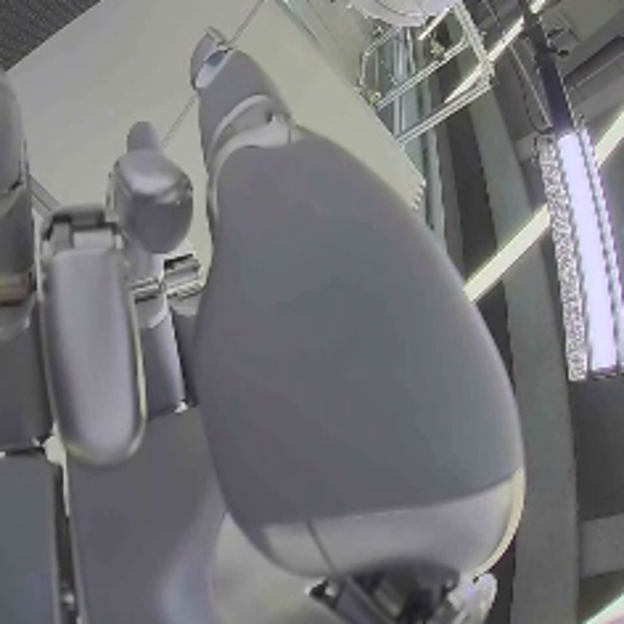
Compute the depth of the surface at x=508, y=321 in camera coordinates. Round it.
Answer:
Somewhere near 2.9 m.
Could you estimate how much farther the surface at x=532, y=318 is from the camera than the surface at x=64, y=159? Round it.
Answer:
by 1.9 m
Estimate the camera's range to the surface at x=482, y=223. Round it.
Answer:
The surface at x=482, y=223 sits about 3.1 m away.
